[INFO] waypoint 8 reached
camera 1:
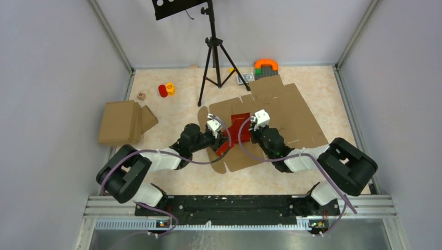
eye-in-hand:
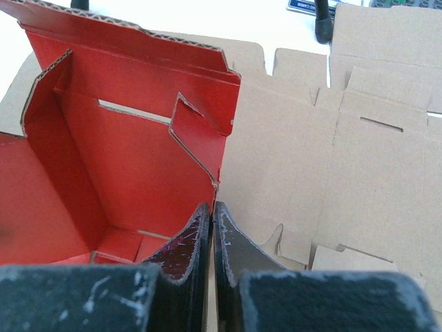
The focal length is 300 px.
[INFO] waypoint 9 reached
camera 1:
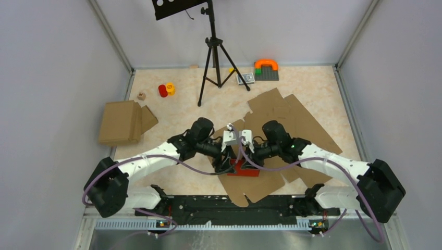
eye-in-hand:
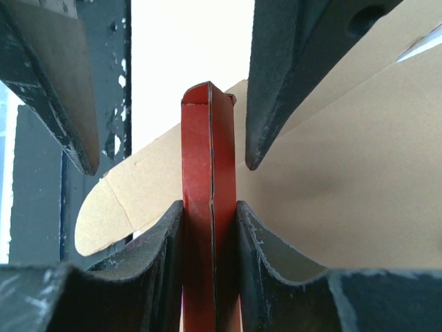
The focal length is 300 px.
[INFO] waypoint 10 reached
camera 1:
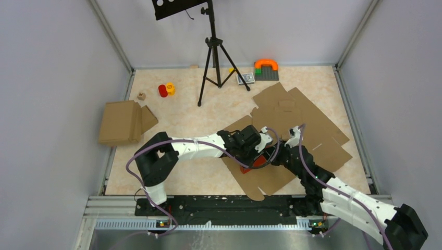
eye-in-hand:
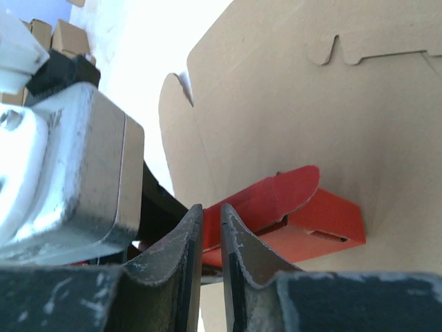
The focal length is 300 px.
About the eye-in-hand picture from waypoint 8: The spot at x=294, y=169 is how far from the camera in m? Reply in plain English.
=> I'd estimate 0.250 meters.
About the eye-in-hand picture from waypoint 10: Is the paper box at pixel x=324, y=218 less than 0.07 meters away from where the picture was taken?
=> no
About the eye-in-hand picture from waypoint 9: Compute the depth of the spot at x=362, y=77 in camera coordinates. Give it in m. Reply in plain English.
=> Estimated at 0.240 meters.
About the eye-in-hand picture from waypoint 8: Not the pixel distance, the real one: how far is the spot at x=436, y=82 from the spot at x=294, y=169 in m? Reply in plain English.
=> 0.185 meters or so.
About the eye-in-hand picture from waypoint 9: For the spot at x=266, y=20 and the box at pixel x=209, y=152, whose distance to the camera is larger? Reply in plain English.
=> Probably the box at pixel x=209, y=152.
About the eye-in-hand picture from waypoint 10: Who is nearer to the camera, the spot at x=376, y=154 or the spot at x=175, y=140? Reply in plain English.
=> The spot at x=376, y=154 is the nearer one.
